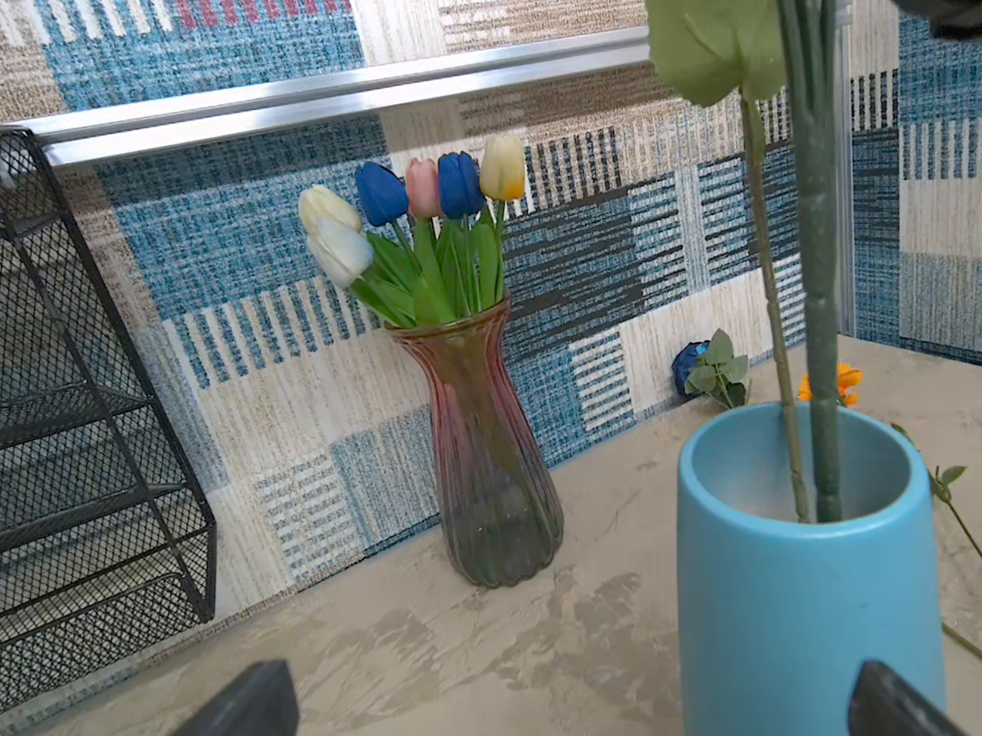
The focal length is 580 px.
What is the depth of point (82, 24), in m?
0.391
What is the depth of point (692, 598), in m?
0.180
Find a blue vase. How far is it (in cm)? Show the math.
Position in the image: (800, 603)
Edges: (681, 655), (941, 641)
Span in pixels = sqrt((941 - 681)**2 + (655 - 641)**2) = 260 px
Real span ~ 7.4 cm
Distance from the camera = focal length * real span / span in pixels = 580 * 7.4 / 260 = 16.5 cm
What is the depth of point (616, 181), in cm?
65.0
